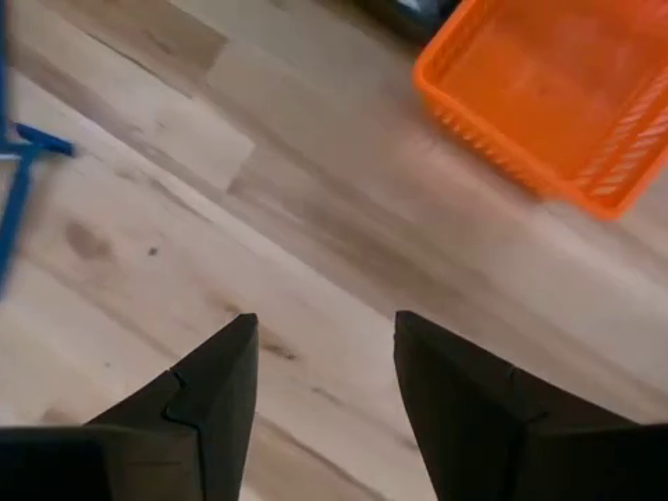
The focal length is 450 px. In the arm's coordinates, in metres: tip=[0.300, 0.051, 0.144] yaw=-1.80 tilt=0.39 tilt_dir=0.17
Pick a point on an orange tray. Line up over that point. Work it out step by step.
Orange tray: pixel (576, 84)
Where the gripper would land: (350, 282)
Error right in the picture ≈ 0.125 m
Error up in the picture ≈ 0.113 m
Picture right, in the arm's axes = (cos(yaw), sin(yaw)) = (cos(-1.80), sin(-1.80)) = (-0.227, -0.974)
Picture up, in the arm's axes = (-sin(yaw), cos(yaw)) = (0.974, -0.227)
Move = error right × picture right + error up × picture up = 0.125 × (-0.227, -0.974) + 0.113 × (0.974, -0.227) = (0.082, -0.147) m
Goal = tip + move = (0.300, 0.051) + (0.082, -0.147) = (0.382, -0.096) m
Length of the move = √(0.082² + (-0.147)²) = 0.168 m
Lined up to begin with (within 0.02 m)? 0.168 ≥ 0.02, so no
